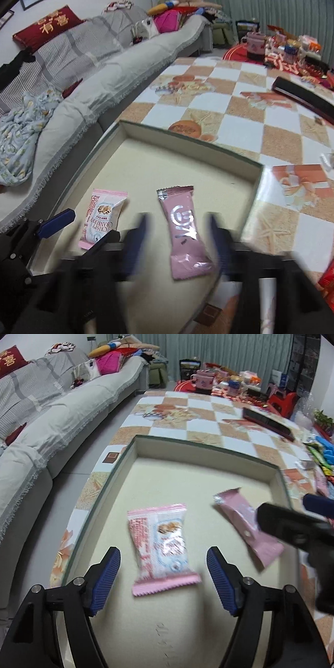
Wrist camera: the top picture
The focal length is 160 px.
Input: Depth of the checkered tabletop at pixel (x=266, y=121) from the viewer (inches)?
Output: about 8.1 inches
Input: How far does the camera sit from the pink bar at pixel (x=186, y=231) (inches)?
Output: about 5.4 inches
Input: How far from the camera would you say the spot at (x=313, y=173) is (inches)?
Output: about 5.6 inches
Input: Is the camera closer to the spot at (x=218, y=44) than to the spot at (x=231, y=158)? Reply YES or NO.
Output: NO
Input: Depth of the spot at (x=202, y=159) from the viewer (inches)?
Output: about 7.4 inches
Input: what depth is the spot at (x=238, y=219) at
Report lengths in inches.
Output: about 5.7 inches
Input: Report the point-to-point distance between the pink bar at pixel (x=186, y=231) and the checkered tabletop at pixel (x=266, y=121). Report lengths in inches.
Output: about 8.0 inches
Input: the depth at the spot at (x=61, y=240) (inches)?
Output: about 7.0 inches
